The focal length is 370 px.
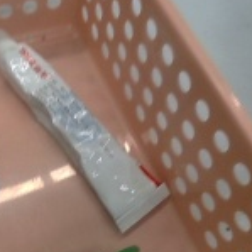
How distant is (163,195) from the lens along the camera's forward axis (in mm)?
193

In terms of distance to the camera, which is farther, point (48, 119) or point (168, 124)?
point (48, 119)

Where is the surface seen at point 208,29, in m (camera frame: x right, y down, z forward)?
(0.060, -0.069, 0.268)

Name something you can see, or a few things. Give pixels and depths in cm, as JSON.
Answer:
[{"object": "white ointment tube", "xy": [68, 122], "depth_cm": 19.4}]

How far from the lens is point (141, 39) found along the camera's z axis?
0.584 ft

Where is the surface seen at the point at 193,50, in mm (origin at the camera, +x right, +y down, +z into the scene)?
(27, -30, 147)

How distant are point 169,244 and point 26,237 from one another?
2.87 inches

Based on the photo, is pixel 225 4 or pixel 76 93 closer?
pixel 76 93

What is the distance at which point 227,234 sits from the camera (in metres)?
0.159

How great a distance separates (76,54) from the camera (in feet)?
0.773

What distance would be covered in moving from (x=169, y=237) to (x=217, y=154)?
63mm

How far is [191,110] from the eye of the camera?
15.7 cm

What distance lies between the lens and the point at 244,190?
0.141 m

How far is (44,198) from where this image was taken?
7.42 inches

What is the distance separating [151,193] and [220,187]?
0.046 meters

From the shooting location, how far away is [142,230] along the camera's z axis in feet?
0.618

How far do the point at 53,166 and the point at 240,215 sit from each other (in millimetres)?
101
